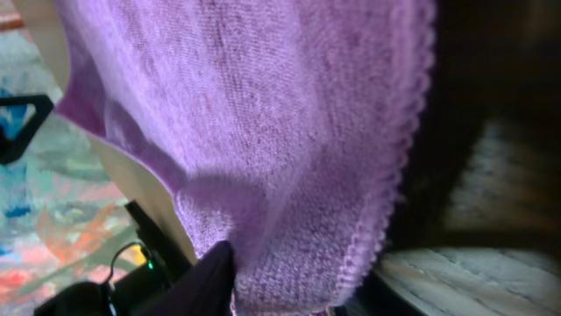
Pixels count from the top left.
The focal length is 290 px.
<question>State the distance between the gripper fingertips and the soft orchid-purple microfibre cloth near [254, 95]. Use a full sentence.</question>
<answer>The Euclidean distance from the gripper fingertips to the soft orchid-purple microfibre cloth near [254, 95] is 5.4 centimetres.</answer>
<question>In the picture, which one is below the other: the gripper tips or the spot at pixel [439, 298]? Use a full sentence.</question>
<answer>In the picture, the spot at pixel [439, 298] is below the gripper tips.</answer>
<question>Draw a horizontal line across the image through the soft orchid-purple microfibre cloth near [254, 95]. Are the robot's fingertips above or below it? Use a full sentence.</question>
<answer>The robot's fingertips appear below the soft orchid-purple microfibre cloth near [254, 95] in the image.</answer>
